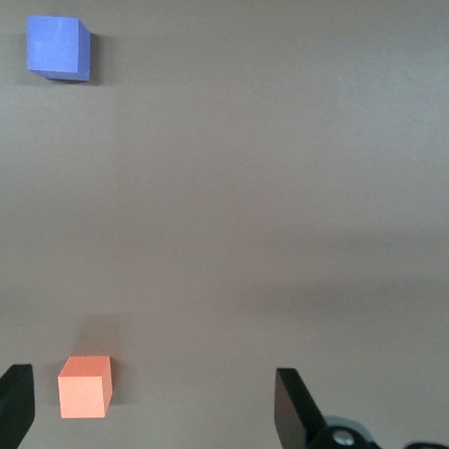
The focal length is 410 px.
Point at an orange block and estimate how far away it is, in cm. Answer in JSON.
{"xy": [84, 385], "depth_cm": 55.3}
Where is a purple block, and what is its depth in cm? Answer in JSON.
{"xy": [58, 49], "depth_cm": 47.2}
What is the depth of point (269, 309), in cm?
59.2
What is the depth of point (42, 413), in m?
0.622
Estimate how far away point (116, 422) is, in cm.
62.6
